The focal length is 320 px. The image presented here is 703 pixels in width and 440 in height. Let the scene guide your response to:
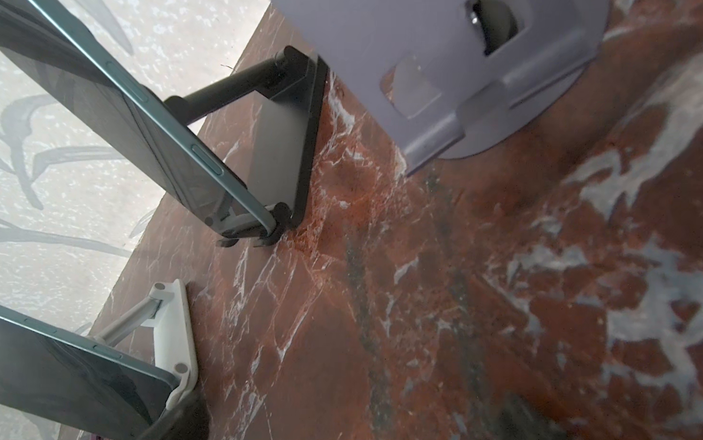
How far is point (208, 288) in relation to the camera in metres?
0.276

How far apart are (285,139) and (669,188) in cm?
19.4

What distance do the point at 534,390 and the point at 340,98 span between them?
170mm

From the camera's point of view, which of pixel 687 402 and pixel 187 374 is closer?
pixel 687 402

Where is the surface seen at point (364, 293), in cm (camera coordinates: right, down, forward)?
(0.6, 3.2, 14.9)

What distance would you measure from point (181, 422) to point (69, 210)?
559 millimetres

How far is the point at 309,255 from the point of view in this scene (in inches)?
7.35

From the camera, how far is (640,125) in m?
0.092

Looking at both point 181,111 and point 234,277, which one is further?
point 234,277

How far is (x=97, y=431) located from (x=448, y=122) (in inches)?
12.09

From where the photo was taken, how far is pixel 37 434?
2.149 feet

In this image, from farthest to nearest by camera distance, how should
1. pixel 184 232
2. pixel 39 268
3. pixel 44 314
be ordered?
pixel 44 314 → pixel 39 268 → pixel 184 232

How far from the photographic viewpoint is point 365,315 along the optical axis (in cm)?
14.6

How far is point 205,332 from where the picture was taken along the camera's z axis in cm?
26.0

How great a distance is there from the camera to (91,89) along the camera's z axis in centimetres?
14.4

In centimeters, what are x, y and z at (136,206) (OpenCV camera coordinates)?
(-34.4, -2.0, 51.3)

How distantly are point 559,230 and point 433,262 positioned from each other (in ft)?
0.146

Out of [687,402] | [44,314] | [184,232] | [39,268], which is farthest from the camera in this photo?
[44,314]

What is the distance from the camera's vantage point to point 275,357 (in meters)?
0.186

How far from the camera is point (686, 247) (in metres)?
0.080

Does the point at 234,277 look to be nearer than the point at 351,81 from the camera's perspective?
No

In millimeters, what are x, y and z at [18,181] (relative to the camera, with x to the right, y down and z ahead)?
(-448, -49, 429)
